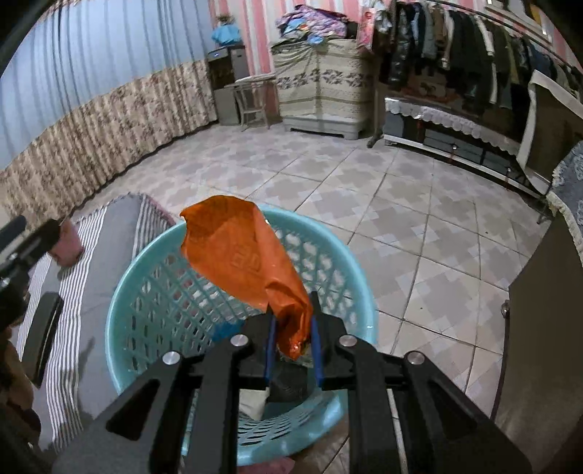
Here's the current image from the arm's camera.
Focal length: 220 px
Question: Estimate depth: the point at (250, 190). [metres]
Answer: The depth is 1.251 metres.

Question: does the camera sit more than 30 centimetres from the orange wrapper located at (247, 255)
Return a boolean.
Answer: False

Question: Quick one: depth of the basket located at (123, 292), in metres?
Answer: I'd estimate 0.181 metres.

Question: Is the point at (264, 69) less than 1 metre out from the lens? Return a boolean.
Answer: False

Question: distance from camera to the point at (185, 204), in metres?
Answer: Somewhere near 1.233 metres.

